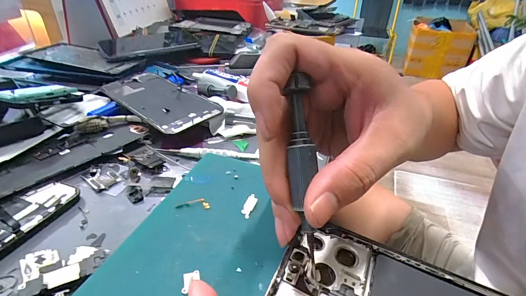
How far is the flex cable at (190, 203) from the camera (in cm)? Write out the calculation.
Opposite edges: (175, 206), (210, 207)
Actual size ≈ 2.5 cm
Size in the image = √((210 - 175)² + (207 - 206)²) = 35 px
Focal length ≈ 300 px
Depth = focal length × actual size / size in the image = 300 × 2.5 / 35 = 21.4 cm
